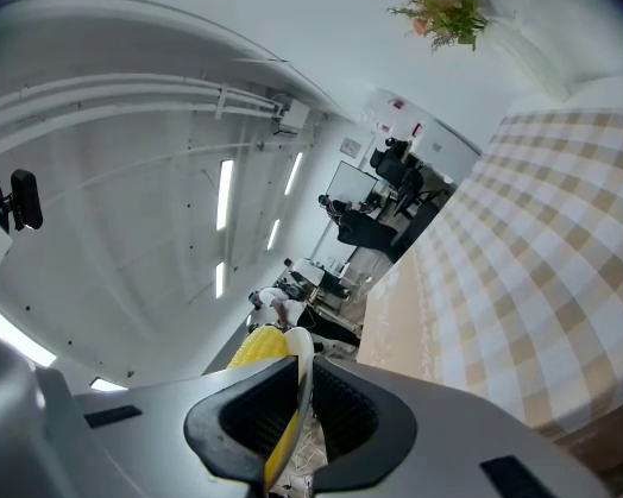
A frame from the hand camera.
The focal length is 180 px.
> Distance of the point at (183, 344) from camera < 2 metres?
No
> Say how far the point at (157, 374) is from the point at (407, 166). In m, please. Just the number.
6.66
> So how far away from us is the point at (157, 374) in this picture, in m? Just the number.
2.94
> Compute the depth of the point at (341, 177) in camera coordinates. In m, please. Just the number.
3.79
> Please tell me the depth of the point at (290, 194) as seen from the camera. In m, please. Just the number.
5.32
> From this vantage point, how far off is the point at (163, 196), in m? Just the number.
2.32
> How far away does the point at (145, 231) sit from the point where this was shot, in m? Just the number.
2.29
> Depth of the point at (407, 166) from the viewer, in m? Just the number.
2.24
